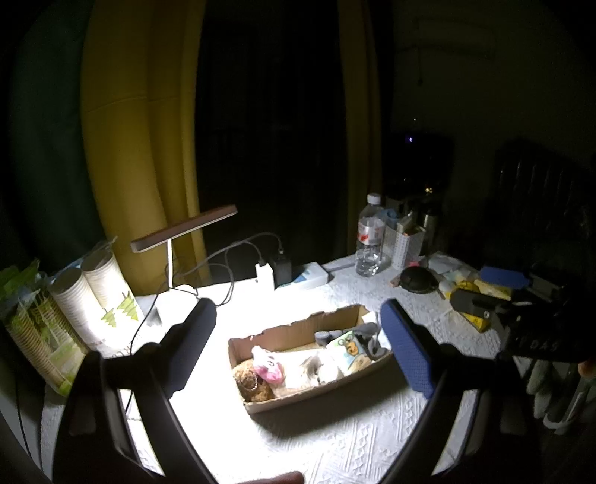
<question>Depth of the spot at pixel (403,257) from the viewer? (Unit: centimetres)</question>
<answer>60.3 centimetres.</answer>
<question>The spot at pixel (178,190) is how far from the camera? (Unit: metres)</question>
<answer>0.520 metres.</answer>
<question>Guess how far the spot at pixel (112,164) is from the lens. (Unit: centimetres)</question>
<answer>35.1 centimetres.</answer>
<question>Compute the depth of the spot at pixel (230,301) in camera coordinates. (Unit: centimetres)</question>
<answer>51.8 centimetres.</answer>
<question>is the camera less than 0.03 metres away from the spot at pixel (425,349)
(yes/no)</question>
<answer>No.</answer>
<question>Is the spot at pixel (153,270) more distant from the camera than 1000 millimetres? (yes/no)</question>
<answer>No.</answer>
